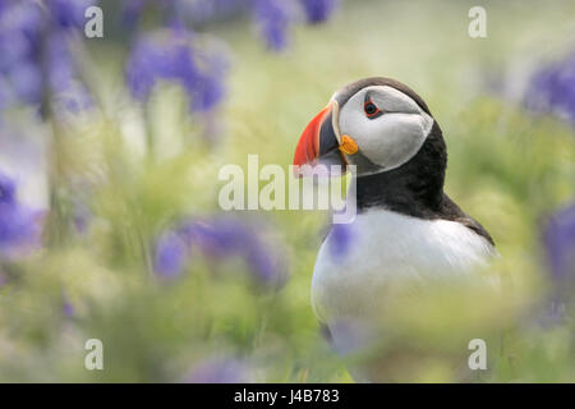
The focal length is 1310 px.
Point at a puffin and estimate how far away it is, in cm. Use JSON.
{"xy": [386, 212], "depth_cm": 80.2}
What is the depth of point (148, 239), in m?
0.68
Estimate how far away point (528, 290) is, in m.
0.59
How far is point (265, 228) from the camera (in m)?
0.68
